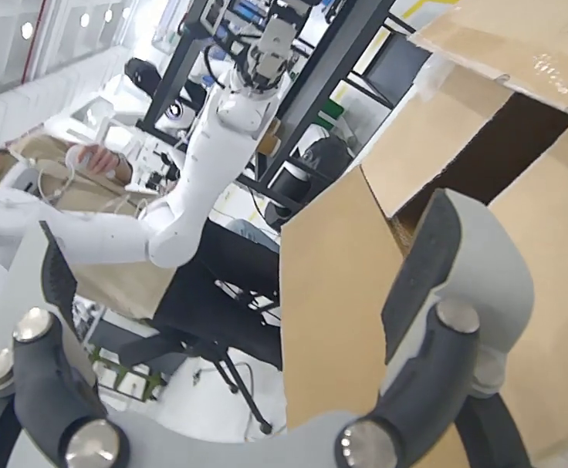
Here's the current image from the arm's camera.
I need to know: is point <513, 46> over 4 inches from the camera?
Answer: Yes.
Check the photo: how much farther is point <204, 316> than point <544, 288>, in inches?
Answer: 36.1 inches.
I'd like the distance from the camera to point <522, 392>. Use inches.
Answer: 6.7 inches.
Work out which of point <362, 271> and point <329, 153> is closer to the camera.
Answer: Point <362, 271>.
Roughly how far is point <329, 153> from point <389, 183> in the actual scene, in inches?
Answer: 56.1 inches.
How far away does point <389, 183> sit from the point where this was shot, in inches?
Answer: 13.0 inches.
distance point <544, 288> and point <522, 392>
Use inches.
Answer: 1.7 inches.
